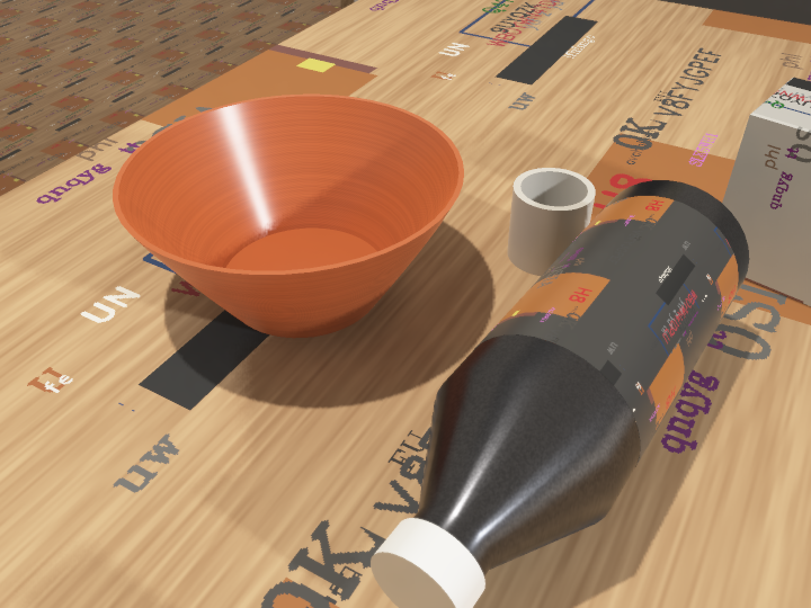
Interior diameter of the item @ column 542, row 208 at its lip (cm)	3.1
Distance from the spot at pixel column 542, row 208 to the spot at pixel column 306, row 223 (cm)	12.1
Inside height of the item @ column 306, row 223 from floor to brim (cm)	5.7
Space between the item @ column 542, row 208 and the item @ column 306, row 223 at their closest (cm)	3.7
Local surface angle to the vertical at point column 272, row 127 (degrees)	28
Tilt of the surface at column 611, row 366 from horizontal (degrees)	31
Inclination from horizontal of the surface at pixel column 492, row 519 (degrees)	45
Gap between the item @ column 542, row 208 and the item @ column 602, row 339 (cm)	1.0
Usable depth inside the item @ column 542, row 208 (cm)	3.5
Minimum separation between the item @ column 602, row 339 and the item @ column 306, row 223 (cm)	4.3
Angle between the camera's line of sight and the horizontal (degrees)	40
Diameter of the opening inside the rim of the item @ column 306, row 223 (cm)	14.2
